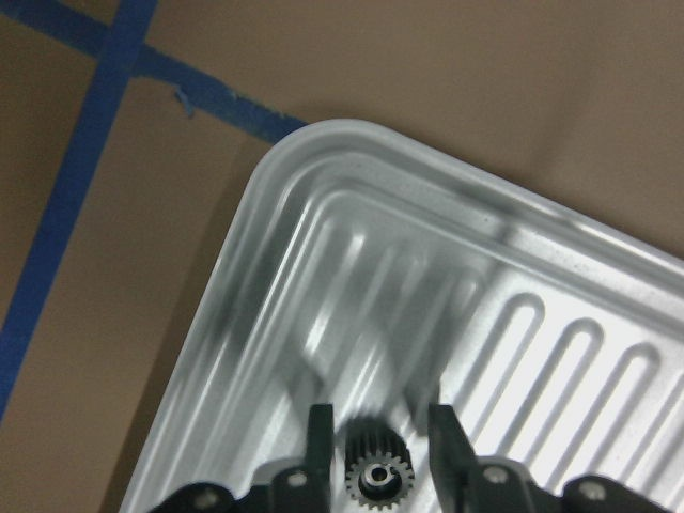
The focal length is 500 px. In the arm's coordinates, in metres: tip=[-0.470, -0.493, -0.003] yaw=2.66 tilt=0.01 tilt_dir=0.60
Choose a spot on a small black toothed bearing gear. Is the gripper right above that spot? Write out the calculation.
Small black toothed bearing gear: at (378, 470)
Going straight down, the gripper lands at: (380, 435)
Gap right in the picture ≈ -0.001 m
Gap up in the picture ≈ -0.007 m
Picture right, in the arm's axes = (cos(yaw), sin(yaw)) = (cos(2.66), sin(2.66)) = (-0.886, 0.463)
Picture up, in the arm's axes = (-sin(yaw), cos(yaw)) = (-0.463, -0.886)
Move = gap right × picture right + gap up × picture up = -0.001 × (-0.886, 0.463) + (-0.007) × (-0.463, -0.886) = (0.004, 0.006) m
New position = tip + move = (-0.470, -0.493) + (0.004, 0.006) = (-0.466, -0.487) m
Length of the move = √(0.004² + 0.006²) = 0.007 m
Lined up (within 0.02 m)? 0.007 < 0.02, so yes
